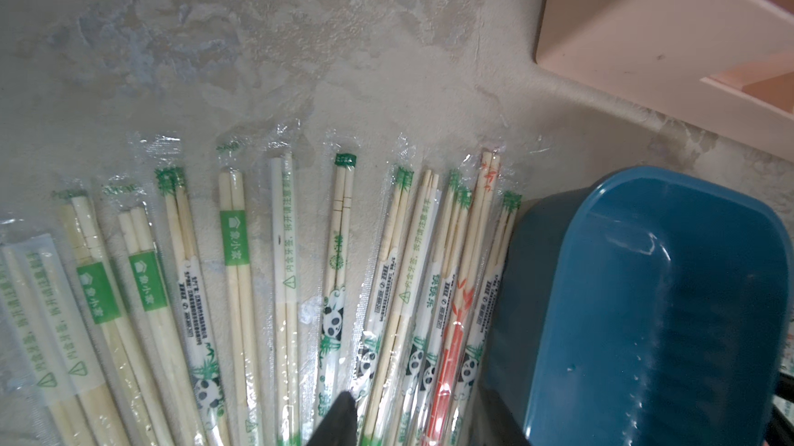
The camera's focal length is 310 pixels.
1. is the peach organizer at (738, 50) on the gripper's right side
Yep.
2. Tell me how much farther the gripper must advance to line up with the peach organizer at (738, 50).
4 in.
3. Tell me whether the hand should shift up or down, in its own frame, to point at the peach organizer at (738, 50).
Up.
